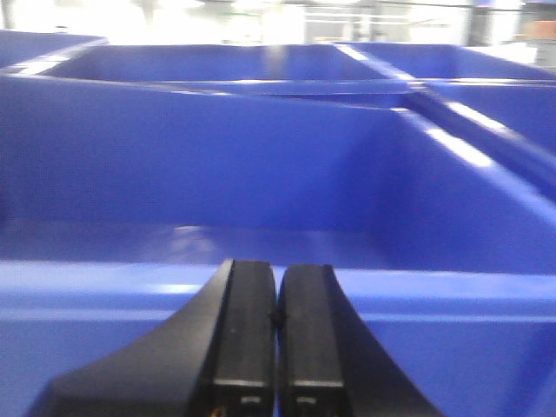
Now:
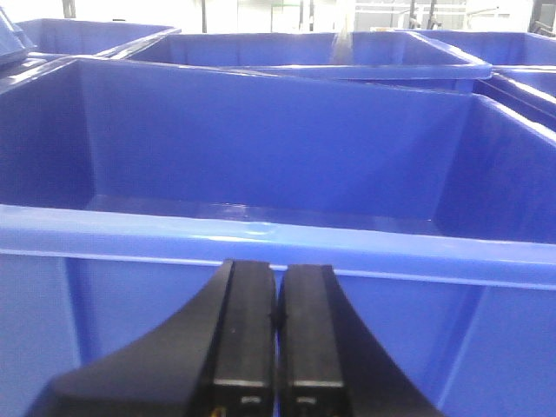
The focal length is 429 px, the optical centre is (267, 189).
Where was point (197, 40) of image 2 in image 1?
[127, 52]
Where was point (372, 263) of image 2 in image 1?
hidden
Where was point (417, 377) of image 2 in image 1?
hidden
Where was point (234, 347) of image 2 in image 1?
on the gripper
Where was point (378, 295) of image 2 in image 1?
hidden
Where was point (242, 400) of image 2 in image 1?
on the gripper
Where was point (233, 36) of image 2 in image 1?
[166, 48]
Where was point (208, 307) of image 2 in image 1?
on the gripper
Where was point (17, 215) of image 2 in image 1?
out of view
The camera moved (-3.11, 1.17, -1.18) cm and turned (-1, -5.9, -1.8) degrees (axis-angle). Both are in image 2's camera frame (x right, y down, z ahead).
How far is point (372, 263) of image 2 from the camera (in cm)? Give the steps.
Same point in image 1: hidden, so can't triangulate
Estimated depth ≈ 18.5 cm
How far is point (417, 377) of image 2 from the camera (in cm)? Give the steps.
Same point in image 1: hidden, so can't triangulate
Estimated depth ≈ 25.6 cm
